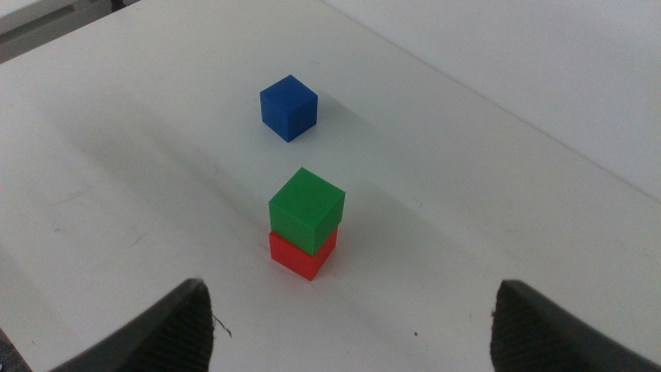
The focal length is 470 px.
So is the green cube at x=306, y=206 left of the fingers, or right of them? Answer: left
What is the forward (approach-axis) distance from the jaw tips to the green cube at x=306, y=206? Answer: 0.278 meters
